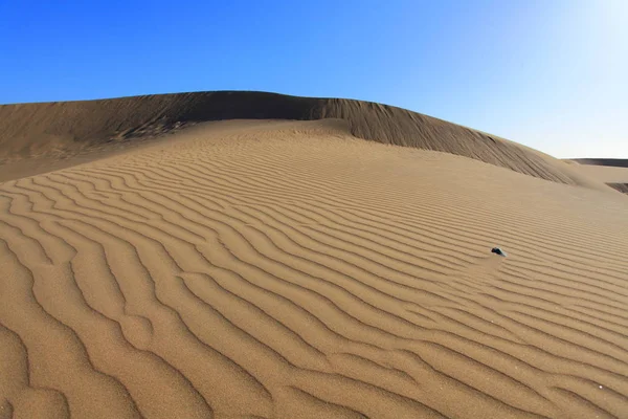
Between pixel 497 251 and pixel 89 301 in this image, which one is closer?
pixel 89 301

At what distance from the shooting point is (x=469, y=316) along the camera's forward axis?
7.40 feet

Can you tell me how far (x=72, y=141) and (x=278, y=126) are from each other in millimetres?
12431

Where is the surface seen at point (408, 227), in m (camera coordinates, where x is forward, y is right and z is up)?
(3.89, 0.96, -0.18)

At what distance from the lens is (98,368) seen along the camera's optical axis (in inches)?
65.0

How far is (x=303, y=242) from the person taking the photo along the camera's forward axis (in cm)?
324

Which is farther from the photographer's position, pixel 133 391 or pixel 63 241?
pixel 63 241

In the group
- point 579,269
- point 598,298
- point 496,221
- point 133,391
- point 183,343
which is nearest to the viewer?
point 133,391

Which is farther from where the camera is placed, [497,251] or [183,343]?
[497,251]

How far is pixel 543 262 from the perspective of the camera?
3.29 m

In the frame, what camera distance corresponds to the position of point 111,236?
307 centimetres

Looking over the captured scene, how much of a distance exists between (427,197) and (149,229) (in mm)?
3754

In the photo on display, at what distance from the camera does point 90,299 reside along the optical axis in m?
2.16

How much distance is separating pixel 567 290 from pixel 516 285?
0.35m

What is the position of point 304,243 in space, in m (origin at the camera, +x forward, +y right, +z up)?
(3.22, -0.08, -0.28)

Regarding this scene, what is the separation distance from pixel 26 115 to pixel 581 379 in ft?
98.5

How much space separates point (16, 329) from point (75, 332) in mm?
288

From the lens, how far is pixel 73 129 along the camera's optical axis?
22.4m

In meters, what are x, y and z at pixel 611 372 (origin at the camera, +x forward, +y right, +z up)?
(1.87, 1.44, -0.79)

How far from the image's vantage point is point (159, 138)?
18344 mm

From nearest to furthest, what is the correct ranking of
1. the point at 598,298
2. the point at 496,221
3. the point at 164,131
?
the point at 598,298 < the point at 496,221 < the point at 164,131

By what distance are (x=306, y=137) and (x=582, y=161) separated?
51.9 m

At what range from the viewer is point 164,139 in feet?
56.1
